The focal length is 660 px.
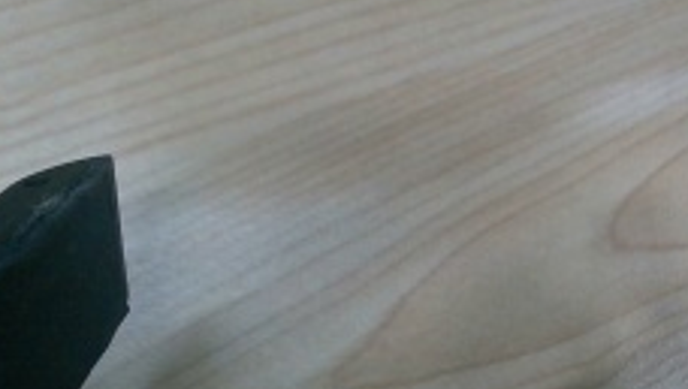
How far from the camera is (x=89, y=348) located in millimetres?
85

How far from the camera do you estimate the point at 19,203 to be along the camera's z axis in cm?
7.9

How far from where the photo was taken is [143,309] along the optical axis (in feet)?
0.369

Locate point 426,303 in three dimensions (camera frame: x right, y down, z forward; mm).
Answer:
(14, 19, 113)

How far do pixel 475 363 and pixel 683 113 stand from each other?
0.226 ft

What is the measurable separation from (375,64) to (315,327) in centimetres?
5.6

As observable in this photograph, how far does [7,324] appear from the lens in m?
0.068

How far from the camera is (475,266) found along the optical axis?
0.382 feet

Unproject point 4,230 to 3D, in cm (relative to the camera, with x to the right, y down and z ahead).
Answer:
(-3.7, 0.4, 7.2)

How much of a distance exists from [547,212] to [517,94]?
0.026 metres

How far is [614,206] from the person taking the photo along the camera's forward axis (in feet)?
0.400

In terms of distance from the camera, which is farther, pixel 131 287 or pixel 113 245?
pixel 131 287

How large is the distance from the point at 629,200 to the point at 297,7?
79 millimetres

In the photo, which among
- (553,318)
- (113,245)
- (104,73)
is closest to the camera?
(113,245)

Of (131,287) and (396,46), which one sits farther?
(396,46)

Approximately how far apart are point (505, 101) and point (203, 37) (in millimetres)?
64

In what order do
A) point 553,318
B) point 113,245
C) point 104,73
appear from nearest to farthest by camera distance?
point 113,245, point 553,318, point 104,73

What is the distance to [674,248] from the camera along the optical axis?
0.390 ft

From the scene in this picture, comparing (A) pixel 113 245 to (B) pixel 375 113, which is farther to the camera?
(B) pixel 375 113

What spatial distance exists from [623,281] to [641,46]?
0.179 feet

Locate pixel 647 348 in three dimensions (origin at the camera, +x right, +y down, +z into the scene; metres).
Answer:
(0.051, 0.026, 0.111)

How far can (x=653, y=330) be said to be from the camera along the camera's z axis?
0.112m

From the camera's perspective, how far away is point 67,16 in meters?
0.139
